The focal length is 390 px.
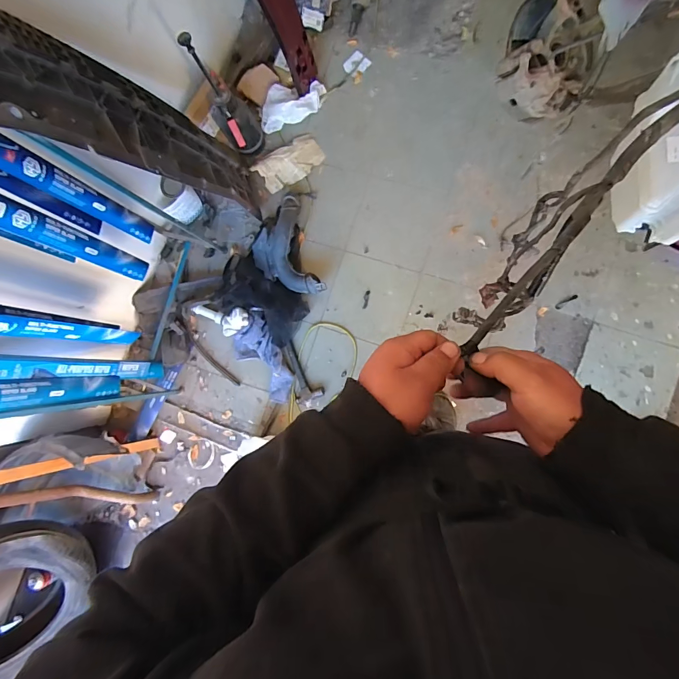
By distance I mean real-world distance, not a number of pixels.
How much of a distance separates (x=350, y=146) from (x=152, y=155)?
2.737 feet

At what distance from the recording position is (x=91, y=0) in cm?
104.6

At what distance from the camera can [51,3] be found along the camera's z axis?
3.218ft

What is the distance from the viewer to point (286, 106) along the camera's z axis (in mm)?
1491

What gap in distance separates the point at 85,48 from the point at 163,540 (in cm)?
139.0

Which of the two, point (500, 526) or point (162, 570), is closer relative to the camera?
point (500, 526)

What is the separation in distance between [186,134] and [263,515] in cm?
126.3

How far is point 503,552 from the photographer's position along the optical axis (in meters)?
0.221

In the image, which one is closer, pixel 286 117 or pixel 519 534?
pixel 519 534

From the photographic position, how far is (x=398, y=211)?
1.413 metres

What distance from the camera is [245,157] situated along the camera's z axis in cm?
153.6

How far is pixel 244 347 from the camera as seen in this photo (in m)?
1.452

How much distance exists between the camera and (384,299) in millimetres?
1453

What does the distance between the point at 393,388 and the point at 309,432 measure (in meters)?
0.083

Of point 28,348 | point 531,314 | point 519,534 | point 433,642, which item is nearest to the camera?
point 433,642

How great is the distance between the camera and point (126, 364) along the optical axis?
129.6 cm

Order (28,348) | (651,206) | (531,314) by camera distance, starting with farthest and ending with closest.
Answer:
(531,314), (28,348), (651,206)

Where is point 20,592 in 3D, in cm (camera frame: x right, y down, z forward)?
(-123.6, 98.0, 149.8)

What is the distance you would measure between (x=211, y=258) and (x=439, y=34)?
4.061 ft

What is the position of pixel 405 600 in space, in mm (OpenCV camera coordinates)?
(36, 143, 213)

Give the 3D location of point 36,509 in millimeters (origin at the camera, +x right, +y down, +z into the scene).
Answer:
(-1073, 601, 1371)

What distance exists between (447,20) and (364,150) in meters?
0.562

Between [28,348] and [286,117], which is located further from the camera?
[286,117]
